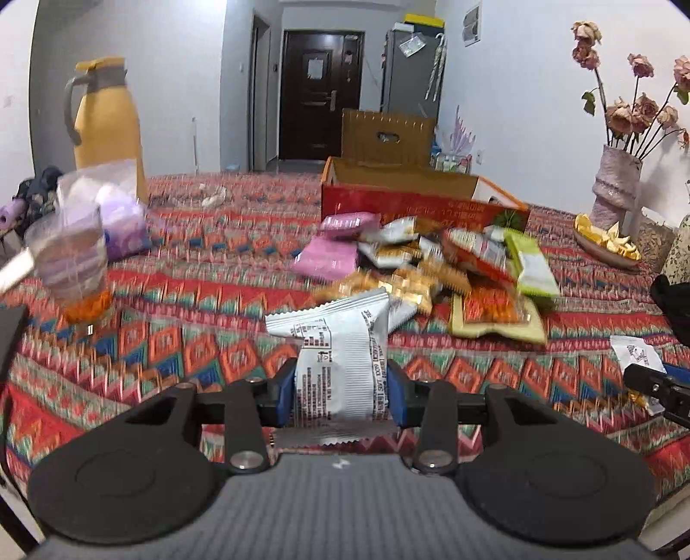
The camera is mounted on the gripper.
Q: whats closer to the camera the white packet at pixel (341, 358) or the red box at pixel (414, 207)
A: white packet
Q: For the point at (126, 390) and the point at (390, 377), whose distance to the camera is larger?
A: point at (126, 390)
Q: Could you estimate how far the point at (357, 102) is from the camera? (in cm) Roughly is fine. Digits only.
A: 418
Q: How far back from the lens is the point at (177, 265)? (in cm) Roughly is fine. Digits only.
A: 35
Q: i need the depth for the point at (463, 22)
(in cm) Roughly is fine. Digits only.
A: 175
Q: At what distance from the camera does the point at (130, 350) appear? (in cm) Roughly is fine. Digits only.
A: 23
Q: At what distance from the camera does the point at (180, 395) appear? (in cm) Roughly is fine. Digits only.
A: 9
